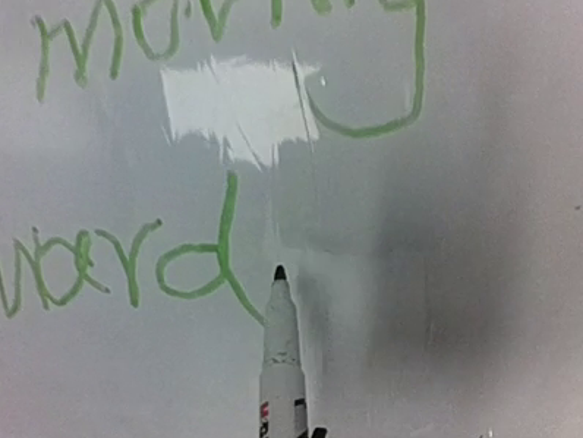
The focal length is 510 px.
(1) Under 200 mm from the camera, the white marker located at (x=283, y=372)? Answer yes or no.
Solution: Yes
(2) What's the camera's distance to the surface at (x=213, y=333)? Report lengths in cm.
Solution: Roughly 17.2 cm from the viewpoint.
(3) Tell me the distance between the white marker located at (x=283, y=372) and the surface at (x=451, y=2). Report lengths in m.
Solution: Estimated: 0.108 m.
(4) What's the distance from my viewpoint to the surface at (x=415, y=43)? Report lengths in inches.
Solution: Roughly 5.3 in.
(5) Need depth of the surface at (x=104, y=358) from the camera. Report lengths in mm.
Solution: 182 mm.
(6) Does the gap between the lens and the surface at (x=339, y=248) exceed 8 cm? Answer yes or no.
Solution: Yes
